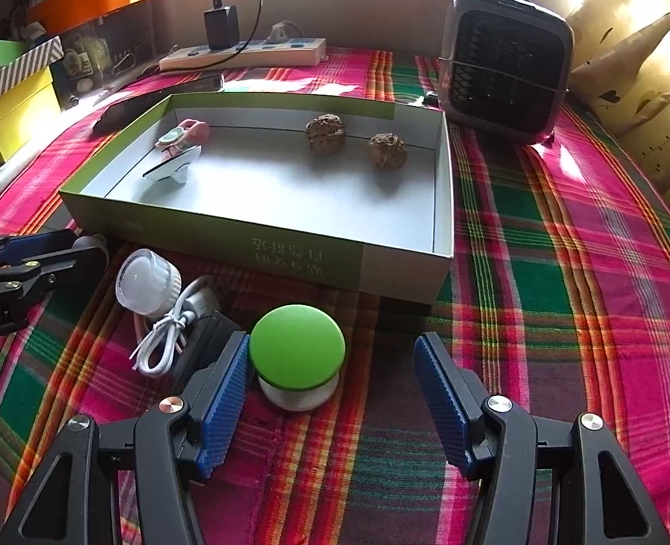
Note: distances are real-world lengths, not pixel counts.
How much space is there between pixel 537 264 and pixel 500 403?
130 mm

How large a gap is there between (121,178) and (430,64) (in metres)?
0.43

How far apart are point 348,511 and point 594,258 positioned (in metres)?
0.21

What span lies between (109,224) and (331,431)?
0.560ft

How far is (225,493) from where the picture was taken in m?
0.10

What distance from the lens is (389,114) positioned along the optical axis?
22.5cm

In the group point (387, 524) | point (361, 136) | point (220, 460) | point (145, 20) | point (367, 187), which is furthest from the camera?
point (145, 20)

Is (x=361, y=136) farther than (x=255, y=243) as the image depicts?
Yes

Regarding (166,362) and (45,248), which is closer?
(166,362)

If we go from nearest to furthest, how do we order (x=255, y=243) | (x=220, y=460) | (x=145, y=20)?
(x=220, y=460) < (x=255, y=243) < (x=145, y=20)

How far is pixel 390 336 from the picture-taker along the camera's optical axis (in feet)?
0.48

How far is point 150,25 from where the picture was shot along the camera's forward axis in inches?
17.77

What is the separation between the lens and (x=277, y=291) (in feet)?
0.53

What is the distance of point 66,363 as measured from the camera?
129 mm

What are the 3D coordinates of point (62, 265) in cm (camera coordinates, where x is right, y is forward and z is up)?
(-13.6, 12.6, 0.1)

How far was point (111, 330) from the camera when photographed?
0.14 meters

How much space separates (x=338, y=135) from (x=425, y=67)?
0.29 meters

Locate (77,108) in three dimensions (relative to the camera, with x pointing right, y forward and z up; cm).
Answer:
(-40.6, 36.1, 25.0)

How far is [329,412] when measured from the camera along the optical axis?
0.414 feet

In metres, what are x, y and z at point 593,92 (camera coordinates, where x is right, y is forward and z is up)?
(0.416, 0.356, 0.279)

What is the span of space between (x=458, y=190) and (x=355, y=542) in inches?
8.28

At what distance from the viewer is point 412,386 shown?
13.3 cm

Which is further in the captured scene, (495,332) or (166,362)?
(495,332)
